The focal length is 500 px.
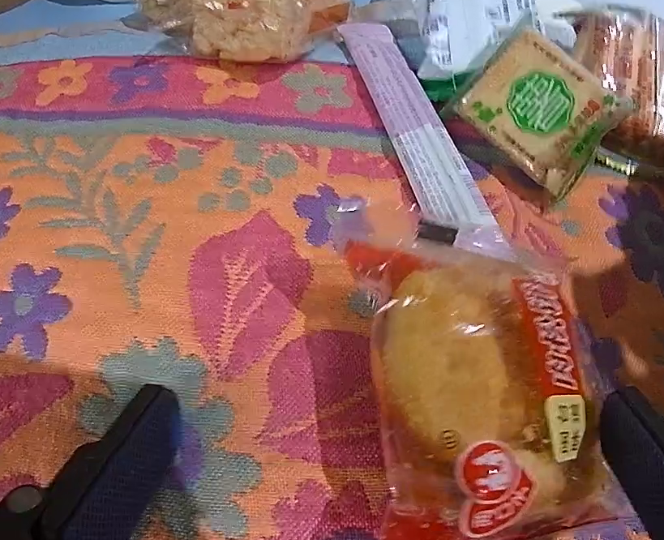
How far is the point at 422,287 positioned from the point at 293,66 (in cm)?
13.7

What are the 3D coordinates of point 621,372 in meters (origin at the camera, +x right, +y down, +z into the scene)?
(0.084, 0.031, 0.127)

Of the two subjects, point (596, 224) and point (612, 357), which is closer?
point (612, 357)

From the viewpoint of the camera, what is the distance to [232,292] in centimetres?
13.4

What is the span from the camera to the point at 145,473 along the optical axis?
3.53 inches

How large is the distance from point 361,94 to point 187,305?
0.115 m

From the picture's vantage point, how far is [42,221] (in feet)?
0.468

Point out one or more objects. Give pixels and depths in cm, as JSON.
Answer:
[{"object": "square green-seal biscuit", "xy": [542, 105], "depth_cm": 15.9}, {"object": "pink stick pack", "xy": [421, 130], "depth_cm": 17.3}, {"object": "orange cracker pack", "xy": [648, 73], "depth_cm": 16.5}, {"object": "red-wrapped pastry", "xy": [486, 405], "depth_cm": 8.8}]

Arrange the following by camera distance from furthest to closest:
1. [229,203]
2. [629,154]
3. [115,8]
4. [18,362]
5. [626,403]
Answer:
[115,8]
[629,154]
[229,203]
[18,362]
[626,403]

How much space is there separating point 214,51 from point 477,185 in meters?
0.118

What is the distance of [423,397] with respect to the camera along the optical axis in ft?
0.300

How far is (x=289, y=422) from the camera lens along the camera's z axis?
11.4 cm

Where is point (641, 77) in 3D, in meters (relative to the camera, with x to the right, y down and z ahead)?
(0.126, -0.079, 0.165)

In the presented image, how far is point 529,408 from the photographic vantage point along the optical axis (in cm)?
8.6

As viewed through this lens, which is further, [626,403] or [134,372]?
[134,372]

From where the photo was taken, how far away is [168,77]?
18.6 cm

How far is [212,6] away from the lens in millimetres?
173

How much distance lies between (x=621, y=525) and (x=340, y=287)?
0.101 metres
